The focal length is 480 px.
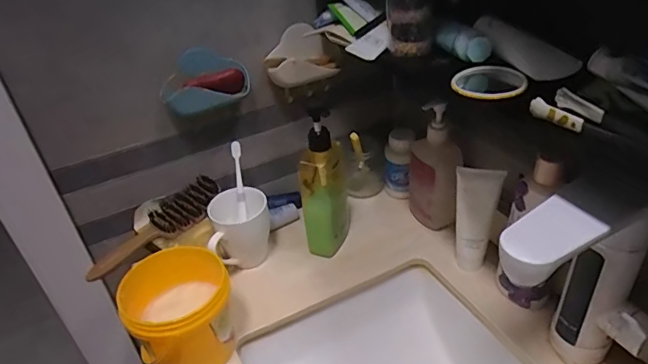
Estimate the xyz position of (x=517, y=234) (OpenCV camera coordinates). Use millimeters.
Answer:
(154, 42, 380)

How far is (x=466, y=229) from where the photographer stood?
0.645 m

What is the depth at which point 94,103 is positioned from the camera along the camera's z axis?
706 millimetres

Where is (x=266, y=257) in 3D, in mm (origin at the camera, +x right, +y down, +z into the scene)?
(-87, 115, 725)

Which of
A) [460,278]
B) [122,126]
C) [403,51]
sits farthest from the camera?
[122,126]

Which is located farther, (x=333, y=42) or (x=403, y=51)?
(x=333, y=42)

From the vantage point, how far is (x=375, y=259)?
0.679 metres

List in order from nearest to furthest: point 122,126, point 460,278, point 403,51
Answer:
point 403,51, point 460,278, point 122,126

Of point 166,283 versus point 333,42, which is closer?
point 166,283

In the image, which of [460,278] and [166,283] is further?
[460,278]

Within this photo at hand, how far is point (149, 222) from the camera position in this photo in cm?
68.4

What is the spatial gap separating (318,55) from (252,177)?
22.4 cm

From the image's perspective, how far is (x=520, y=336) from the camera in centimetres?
61.3

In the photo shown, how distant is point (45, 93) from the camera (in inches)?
25.07

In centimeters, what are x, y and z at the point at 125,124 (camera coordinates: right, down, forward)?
(-35.0, -10.1, 84.0)

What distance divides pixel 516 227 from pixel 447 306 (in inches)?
12.98

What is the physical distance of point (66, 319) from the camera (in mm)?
799

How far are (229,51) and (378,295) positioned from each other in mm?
411

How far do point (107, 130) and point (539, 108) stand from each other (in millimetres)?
698

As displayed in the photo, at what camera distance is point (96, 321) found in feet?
2.685

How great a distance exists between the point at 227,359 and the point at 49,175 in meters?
0.334

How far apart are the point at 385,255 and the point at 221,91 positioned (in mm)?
325

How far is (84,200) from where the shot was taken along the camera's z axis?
27.17 inches
